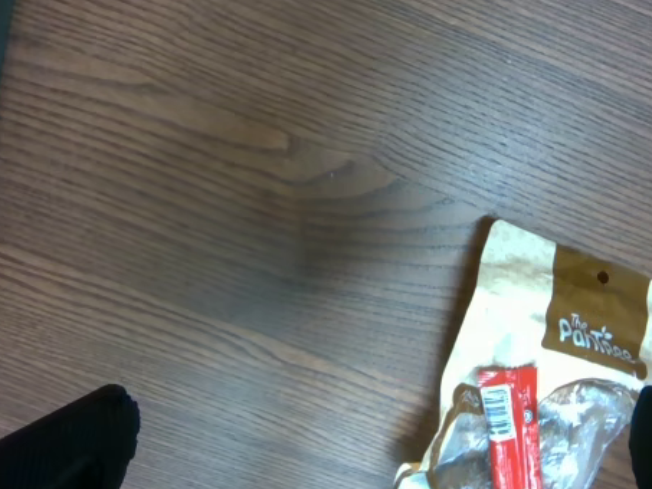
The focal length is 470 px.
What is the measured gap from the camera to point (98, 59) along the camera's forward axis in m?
0.280

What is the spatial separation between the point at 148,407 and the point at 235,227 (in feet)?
0.451

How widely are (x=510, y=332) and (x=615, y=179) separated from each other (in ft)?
0.373

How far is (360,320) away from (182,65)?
0.183 metres

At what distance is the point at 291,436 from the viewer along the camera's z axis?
1.039 feet

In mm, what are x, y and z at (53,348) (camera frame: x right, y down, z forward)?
(-174, 68, 320)

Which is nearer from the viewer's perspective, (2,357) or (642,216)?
(642,216)

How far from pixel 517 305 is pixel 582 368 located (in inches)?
2.09

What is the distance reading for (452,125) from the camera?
0.874ft

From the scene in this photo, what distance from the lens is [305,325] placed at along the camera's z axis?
300mm

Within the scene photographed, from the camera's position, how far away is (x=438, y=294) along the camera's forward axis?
287mm

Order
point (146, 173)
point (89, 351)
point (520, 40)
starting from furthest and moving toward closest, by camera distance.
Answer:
point (89, 351), point (146, 173), point (520, 40)

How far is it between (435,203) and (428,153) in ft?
0.099

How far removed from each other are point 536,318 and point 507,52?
15.1 centimetres

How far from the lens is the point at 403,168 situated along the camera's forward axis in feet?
0.899

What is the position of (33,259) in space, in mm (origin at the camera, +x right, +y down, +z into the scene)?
(-180, 9, 308)

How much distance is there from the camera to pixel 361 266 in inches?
11.35

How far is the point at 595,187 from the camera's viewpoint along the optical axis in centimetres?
26.4

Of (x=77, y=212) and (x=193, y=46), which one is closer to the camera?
(x=193, y=46)

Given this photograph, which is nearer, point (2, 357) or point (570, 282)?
point (570, 282)

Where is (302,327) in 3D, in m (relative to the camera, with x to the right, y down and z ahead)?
(-0.014, 0.052, 0.300)

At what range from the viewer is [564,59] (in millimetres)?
253

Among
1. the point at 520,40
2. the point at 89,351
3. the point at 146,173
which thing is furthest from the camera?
the point at 89,351
